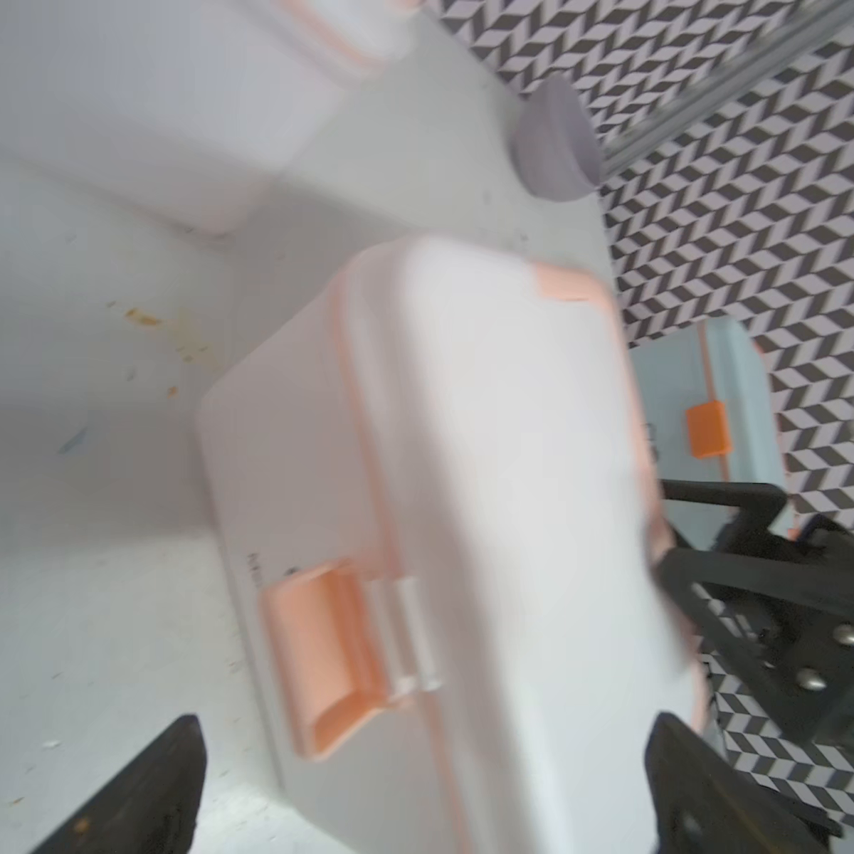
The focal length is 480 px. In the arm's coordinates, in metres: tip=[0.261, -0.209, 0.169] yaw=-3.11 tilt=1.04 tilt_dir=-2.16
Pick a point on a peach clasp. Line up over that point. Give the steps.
Peach clasp: pixel (327, 660)
Going straight down, the gripper lands at: (135, 665)
Error right in the image ≈ 0.015 m
Error up in the image ≈ 0.008 m
Image right, in the arm's axes = (cos(yaw), sin(yaw)) = (cos(-3.11), sin(-3.11)) = (-1.000, -0.032)
Image up, in the arm's axes = (-sin(yaw), cos(yaw)) = (0.032, -1.000)
Move = error right × image right + error up × image up = 0.015 × (-1.000, -0.032) + 0.008 × (0.032, -1.000) = (-0.015, -0.008) m
Goal = tip + move = (0.261, -0.209) + (-0.015, -0.008) = (0.246, -0.217) m
Distance to move = √((-0.015)² + (-0.008)²) = 0.017 m
Lined up before the move (within 0.02 m)? 0.017 < 0.02, so yes
